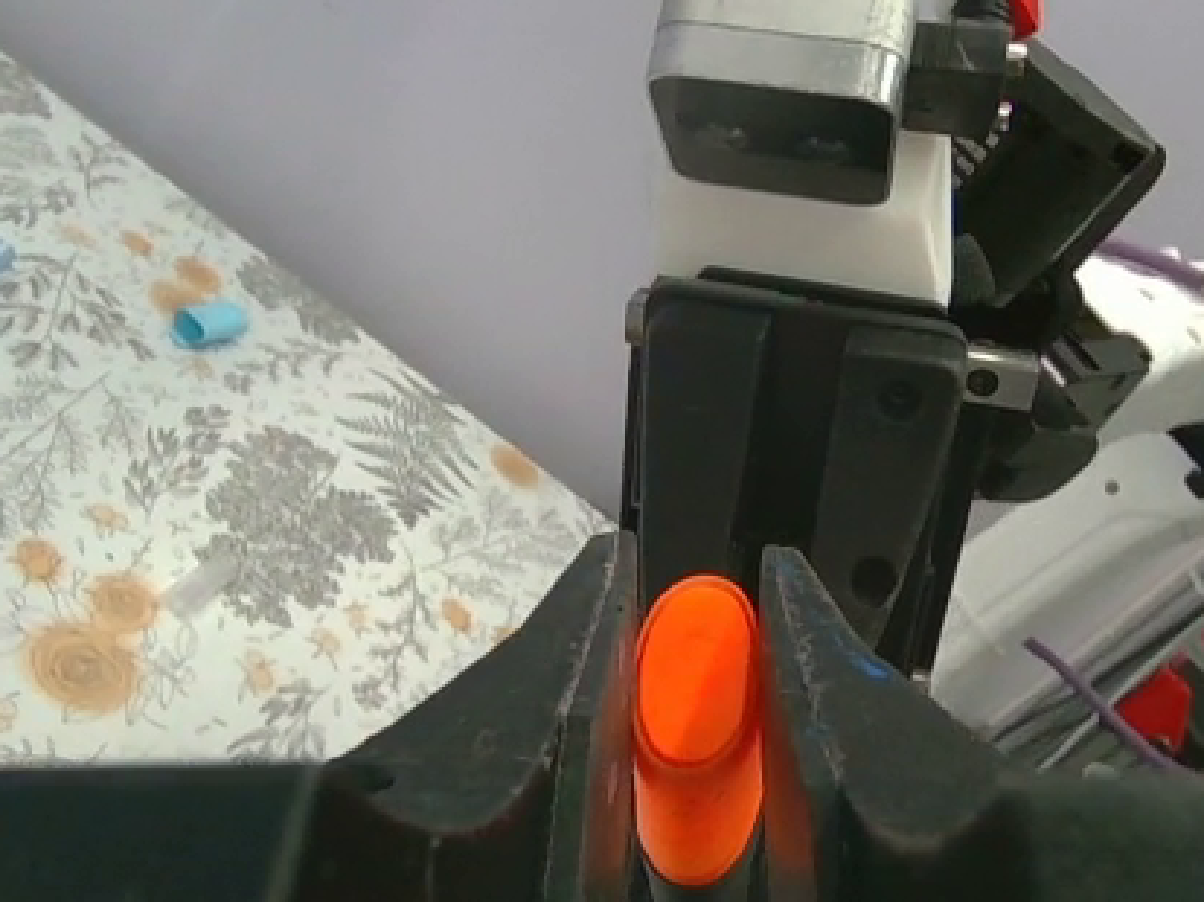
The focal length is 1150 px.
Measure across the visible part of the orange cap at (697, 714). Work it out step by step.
Physical size ≈ 3.8 cm
Edges: (697, 577), (697, 883)
Size in pixels = 883 - 577 = 306 px
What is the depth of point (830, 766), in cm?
7.8
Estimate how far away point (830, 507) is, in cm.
20.4
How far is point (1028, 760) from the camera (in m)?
0.903
